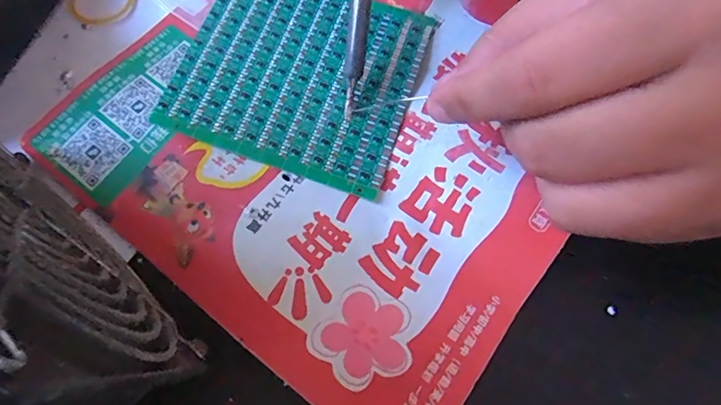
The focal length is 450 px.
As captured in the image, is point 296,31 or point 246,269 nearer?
point 246,269

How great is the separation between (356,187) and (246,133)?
5.1 cm

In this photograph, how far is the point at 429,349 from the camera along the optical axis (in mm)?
168

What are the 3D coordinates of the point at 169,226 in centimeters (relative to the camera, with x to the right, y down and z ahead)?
(-7.6, 0.9, 17.1)

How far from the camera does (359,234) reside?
17.6 cm

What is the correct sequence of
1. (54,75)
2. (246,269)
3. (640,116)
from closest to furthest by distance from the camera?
1. (640,116)
2. (246,269)
3. (54,75)

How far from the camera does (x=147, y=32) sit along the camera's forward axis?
7.79 inches

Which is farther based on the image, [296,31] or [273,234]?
[296,31]

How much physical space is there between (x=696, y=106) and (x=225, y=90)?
0.16m

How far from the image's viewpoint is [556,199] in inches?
5.46

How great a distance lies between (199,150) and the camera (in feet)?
0.59

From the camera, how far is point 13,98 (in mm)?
184

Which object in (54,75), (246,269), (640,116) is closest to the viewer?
(640,116)

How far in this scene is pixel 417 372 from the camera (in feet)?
0.54

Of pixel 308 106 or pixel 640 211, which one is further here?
pixel 308 106

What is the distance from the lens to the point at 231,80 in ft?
0.62

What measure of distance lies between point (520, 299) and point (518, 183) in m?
0.04

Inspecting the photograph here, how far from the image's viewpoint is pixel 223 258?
167 millimetres

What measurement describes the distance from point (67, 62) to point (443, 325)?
0.653 feet

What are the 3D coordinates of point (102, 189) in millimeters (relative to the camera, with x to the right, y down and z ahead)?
(-105, -5, 173)

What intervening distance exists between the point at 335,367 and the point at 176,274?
0.07 m

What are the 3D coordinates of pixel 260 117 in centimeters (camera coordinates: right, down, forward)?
(-4.3, -3.6, 18.6)

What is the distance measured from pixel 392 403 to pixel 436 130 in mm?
106
